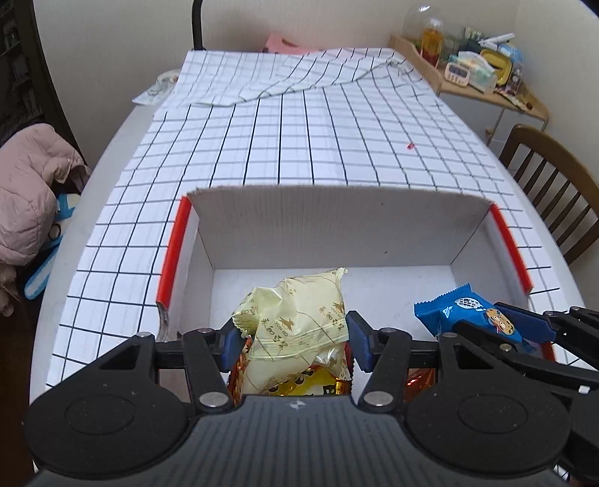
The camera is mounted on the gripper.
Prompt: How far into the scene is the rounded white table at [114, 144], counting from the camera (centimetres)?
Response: 44 centimetres

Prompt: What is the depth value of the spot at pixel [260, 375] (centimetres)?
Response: 13 centimetres

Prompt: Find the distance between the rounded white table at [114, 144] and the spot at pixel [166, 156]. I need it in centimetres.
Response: 16 centimetres

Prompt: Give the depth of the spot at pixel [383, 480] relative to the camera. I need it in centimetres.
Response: 4 centimetres

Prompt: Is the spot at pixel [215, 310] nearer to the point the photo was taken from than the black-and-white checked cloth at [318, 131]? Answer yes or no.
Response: yes

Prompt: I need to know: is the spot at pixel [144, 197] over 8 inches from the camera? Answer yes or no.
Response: yes

